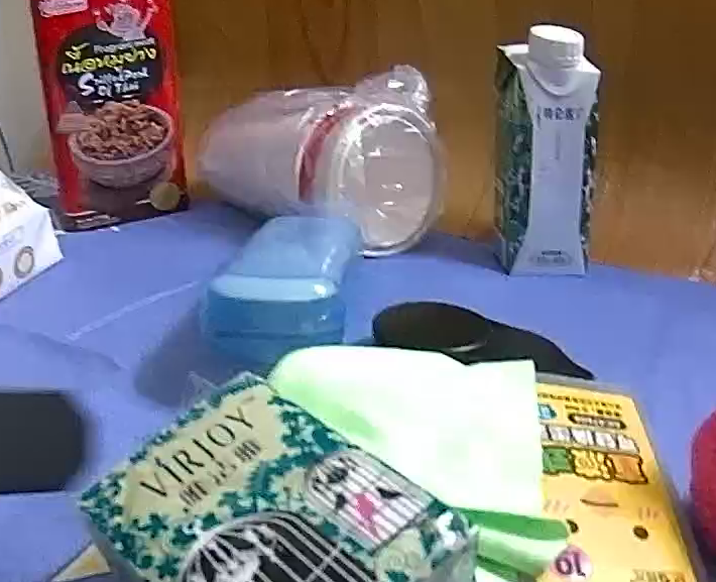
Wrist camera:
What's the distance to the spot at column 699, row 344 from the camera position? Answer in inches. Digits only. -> 12.1
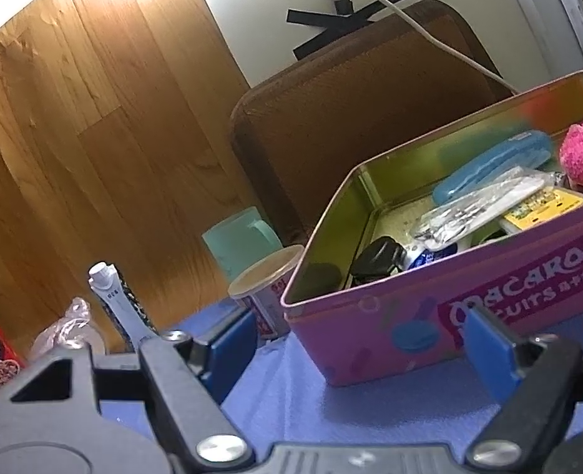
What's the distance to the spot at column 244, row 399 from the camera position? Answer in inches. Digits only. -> 13.6
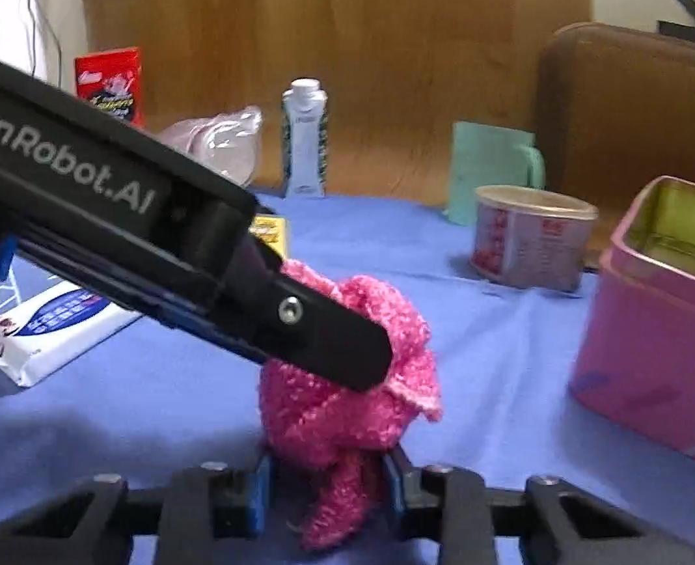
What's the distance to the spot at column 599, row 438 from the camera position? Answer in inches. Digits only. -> 6.6
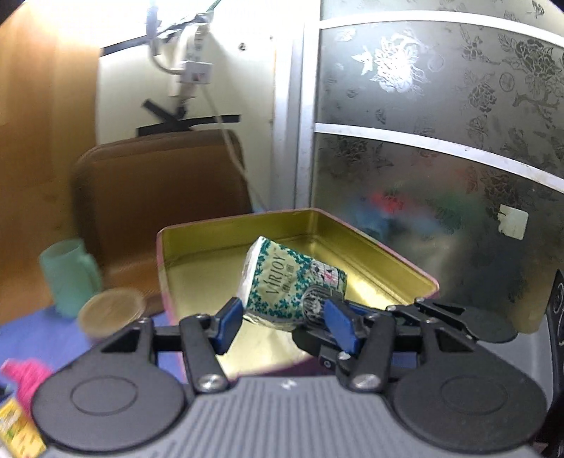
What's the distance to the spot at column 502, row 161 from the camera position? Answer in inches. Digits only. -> 12.5
